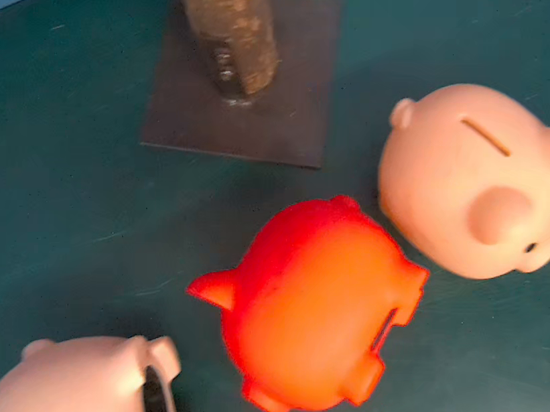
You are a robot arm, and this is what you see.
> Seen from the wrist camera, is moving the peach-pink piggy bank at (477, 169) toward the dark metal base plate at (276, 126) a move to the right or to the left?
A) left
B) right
A
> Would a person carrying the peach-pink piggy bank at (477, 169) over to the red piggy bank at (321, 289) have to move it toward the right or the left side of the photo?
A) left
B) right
A
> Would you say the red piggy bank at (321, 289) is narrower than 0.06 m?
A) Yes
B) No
B
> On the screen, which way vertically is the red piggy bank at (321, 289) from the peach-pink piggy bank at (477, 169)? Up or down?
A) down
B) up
A
